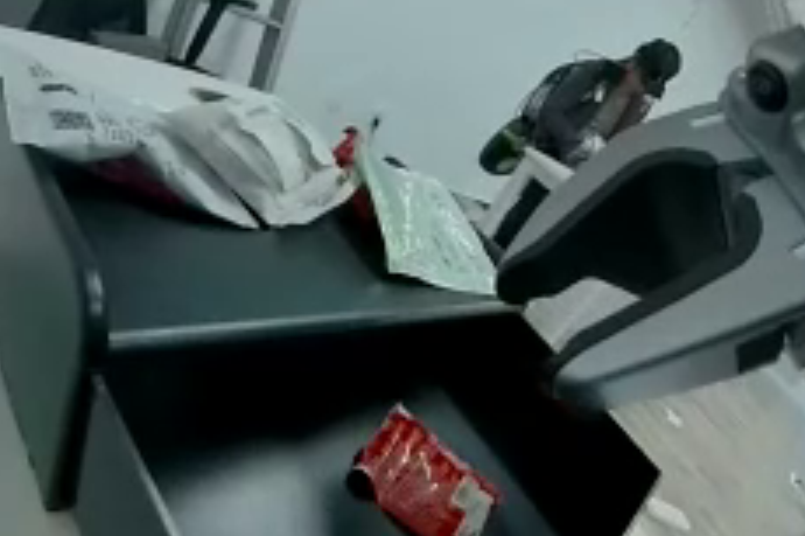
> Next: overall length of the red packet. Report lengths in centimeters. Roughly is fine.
approx. 7 centimetres
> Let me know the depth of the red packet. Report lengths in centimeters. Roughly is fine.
approx. 23 centimetres
